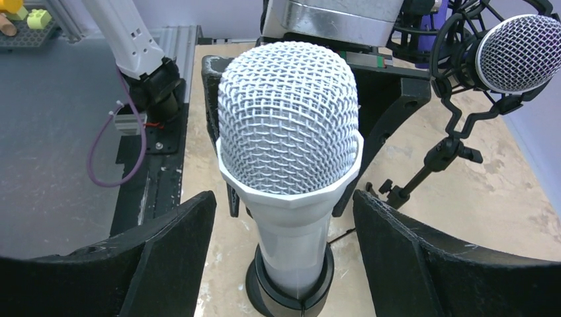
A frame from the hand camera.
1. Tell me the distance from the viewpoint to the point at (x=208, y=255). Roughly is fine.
48 centimetres
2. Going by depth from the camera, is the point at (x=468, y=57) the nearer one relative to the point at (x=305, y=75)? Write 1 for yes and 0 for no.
0
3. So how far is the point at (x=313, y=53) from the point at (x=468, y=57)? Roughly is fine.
21 centimetres
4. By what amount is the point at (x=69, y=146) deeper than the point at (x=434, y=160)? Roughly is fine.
29 centimetres
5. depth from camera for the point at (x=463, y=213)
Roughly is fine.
53 centimetres
